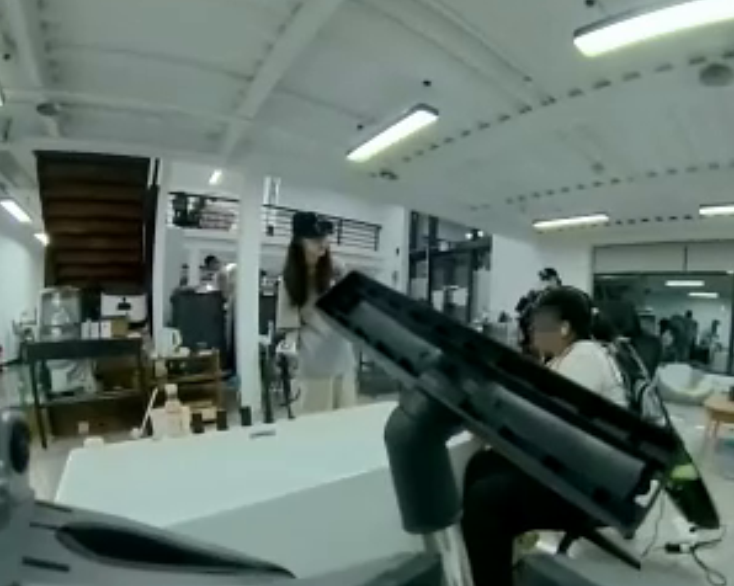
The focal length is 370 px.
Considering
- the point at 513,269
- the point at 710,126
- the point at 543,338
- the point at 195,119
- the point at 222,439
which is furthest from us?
the point at 513,269

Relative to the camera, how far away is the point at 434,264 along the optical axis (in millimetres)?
5133

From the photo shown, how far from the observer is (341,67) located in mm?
2818

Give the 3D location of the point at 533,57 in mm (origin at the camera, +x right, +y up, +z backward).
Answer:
(1044, 1723, -2319)

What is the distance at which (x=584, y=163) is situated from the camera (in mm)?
3780

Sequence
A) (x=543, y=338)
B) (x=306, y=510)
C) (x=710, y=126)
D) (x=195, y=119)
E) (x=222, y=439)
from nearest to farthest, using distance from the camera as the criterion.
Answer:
(x=306, y=510) < (x=543, y=338) < (x=222, y=439) < (x=710, y=126) < (x=195, y=119)

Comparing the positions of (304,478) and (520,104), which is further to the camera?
(520,104)

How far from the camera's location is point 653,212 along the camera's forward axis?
3.793 m

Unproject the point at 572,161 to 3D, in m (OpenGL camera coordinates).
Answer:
(2.236, 1.615, -3.804)

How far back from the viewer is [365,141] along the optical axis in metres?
3.410

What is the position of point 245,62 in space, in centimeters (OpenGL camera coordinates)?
(-100.4, 176.5, -283.5)

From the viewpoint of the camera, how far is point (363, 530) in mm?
1037

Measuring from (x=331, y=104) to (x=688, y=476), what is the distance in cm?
375.1

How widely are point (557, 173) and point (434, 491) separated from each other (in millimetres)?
4874

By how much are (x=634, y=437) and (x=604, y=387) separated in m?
1.032

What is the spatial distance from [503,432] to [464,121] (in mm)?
3778

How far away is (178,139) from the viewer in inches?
158.91

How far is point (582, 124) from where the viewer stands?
3012 mm

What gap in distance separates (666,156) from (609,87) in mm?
1532

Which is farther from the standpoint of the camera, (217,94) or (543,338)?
(217,94)

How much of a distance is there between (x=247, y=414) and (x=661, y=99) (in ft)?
11.129

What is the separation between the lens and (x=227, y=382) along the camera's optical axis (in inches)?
162.96

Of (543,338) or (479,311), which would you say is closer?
(543,338)
